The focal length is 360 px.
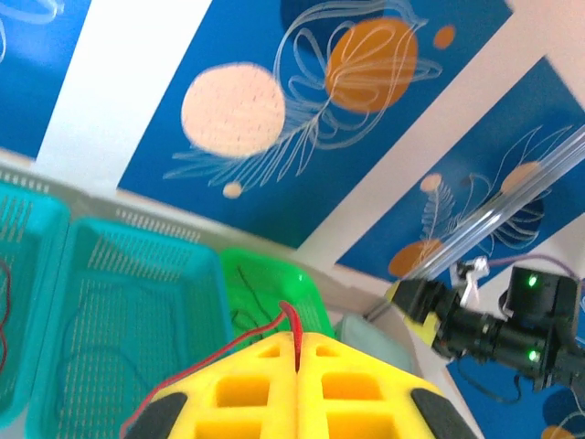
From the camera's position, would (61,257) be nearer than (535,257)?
Yes

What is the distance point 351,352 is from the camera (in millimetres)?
80

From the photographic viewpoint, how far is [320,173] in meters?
0.72

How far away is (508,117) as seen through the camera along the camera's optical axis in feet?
2.41

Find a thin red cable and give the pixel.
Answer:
[297,332]

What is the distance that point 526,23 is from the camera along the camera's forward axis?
1.982 feet

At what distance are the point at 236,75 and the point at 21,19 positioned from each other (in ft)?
0.90

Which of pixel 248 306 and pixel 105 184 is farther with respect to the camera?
pixel 248 306

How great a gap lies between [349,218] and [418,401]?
0.78m

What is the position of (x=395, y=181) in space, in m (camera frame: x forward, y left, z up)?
(0.782, -0.223, 0.081)

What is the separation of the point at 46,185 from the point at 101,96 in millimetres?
197

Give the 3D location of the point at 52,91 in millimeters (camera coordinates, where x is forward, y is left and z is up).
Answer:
(507, 343, 182)

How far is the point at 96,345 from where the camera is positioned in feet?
1.81

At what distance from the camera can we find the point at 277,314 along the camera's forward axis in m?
0.84

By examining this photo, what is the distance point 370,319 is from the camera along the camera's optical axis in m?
1.11

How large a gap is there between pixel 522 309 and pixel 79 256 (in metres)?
0.65

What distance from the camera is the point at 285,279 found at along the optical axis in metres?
0.86
